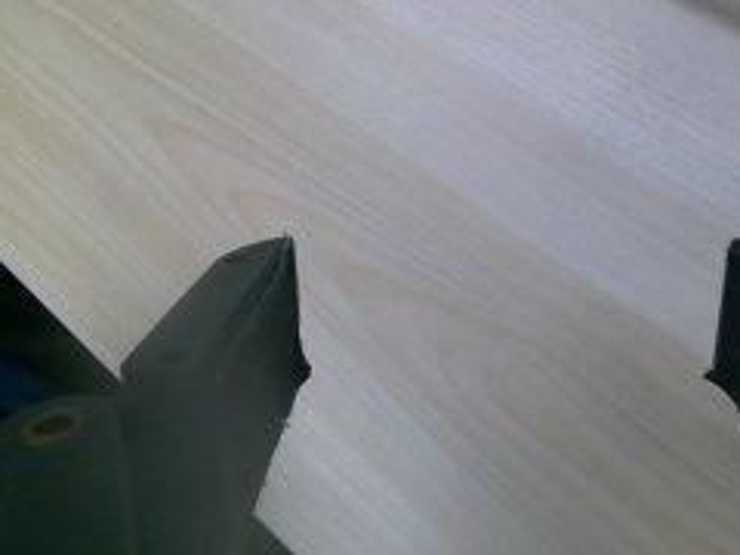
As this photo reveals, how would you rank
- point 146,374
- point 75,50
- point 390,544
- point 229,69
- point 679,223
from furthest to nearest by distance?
point 75,50 → point 229,69 → point 390,544 → point 679,223 → point 146,374

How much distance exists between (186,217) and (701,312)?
0.152 m

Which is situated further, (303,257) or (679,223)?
(303,257)

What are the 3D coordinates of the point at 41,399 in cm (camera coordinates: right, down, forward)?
(-14.3, 5.3, 31.8)

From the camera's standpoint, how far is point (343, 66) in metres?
0.195

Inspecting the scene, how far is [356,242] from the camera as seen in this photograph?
191 mm

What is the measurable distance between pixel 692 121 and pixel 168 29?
16.6 cm

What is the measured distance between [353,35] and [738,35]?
0.343 feet

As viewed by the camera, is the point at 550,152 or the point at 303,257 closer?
the point at 550,152

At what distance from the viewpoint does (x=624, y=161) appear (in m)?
0.160

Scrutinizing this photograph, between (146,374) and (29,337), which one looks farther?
(29,337)

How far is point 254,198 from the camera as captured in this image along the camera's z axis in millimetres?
206

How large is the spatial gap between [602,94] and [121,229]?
6.12 inches

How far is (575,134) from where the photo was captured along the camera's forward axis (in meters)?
0.166

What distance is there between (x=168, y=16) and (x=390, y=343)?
5.19 inches

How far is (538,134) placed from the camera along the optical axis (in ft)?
0.558

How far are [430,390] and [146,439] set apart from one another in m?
0.116

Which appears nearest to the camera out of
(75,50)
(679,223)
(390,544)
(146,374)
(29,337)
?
(146,374)

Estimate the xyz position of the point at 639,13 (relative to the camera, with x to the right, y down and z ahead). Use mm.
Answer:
(69, -67, 160)

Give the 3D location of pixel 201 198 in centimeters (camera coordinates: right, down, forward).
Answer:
(-5.1, -2.5, 21.4)

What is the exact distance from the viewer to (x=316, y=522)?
192mm

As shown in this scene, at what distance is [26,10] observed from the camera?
0.251 m

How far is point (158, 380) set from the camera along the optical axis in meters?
0.071
